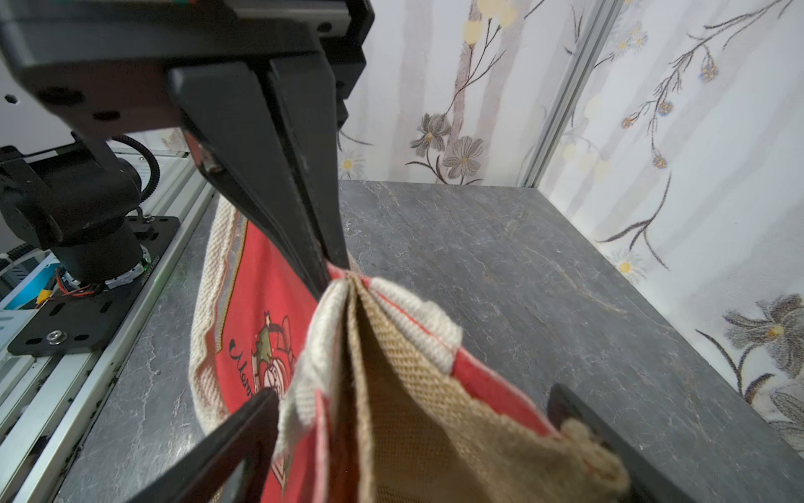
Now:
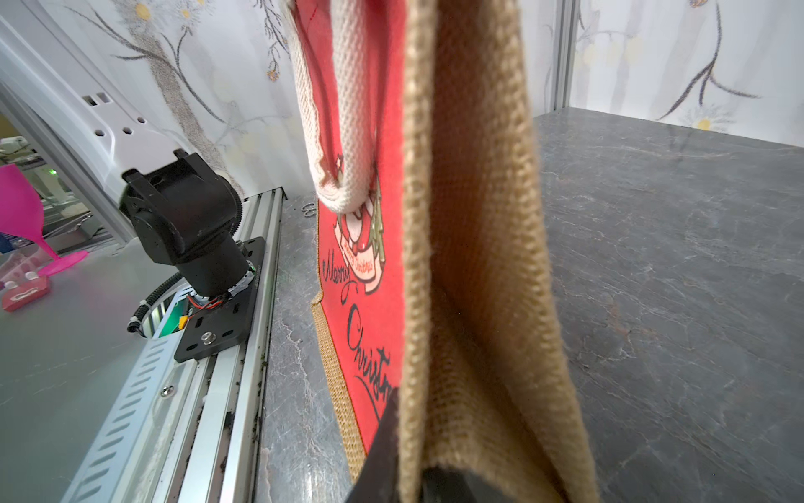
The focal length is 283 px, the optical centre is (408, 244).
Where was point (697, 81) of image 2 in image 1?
[634, 229]
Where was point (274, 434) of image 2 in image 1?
[77, 484]
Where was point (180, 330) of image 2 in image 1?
[34, 308]
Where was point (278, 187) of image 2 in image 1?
hidden
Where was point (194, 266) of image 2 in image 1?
[67, 253]
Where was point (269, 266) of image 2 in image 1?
[169, 261]
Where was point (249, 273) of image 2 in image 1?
[139, 267]
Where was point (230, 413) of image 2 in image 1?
[44, 437]
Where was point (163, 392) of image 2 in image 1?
out of view
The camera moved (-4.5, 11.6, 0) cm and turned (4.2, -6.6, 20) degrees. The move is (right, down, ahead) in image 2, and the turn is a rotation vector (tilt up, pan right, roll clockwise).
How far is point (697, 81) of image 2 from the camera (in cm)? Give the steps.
Same point in image 1: (634, 229)
Lens distortion: small, but non-square pixels can throw off triangulation
Depth ≈ 48.1 cm
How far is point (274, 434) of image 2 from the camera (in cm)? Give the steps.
Same point in image 1: (77, 484)
Lens distortion: small, but non-square pixels can throw off triangulation
Depth ≈ 22.0 cm
